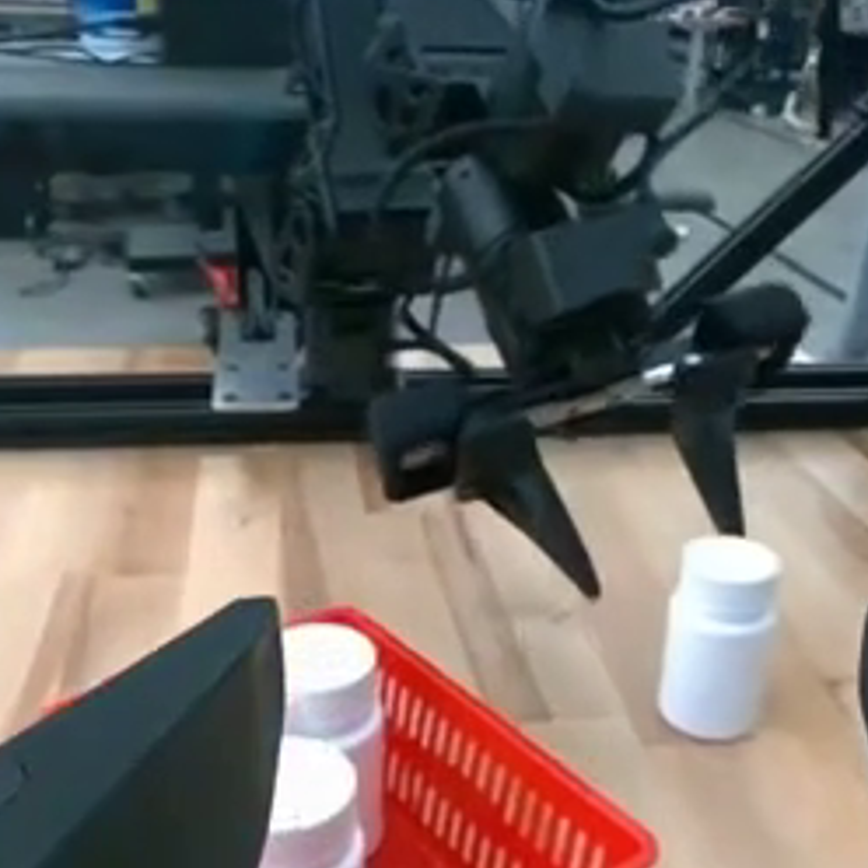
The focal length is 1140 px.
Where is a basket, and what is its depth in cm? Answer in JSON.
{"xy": [509, 859], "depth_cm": 33.6}
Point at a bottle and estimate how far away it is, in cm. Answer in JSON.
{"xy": [719, 652], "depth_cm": 41.5}
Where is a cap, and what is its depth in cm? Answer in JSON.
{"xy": [313, 789], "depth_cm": 28.6}
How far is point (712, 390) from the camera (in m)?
0.462
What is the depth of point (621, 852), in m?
0.301
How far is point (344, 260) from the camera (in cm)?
62.6
